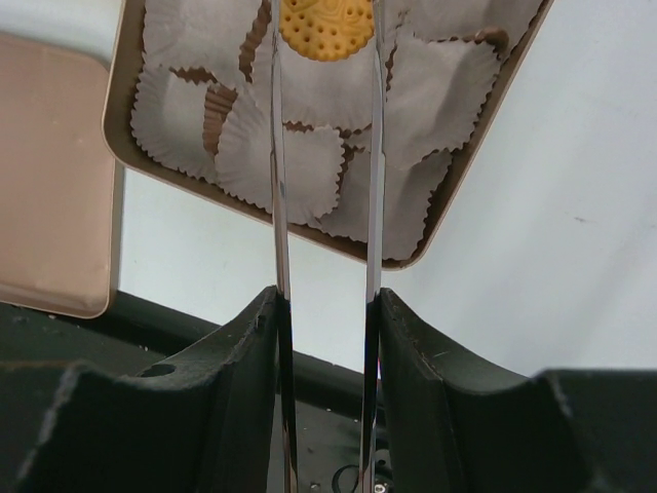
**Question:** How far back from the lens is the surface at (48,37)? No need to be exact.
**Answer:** Roughly 10 inches

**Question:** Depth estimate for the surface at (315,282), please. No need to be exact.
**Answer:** Roughly 11 inches

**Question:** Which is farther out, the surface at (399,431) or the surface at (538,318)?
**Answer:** The surface at (538,318)

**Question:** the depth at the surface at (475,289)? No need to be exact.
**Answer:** Roughly 11 inches

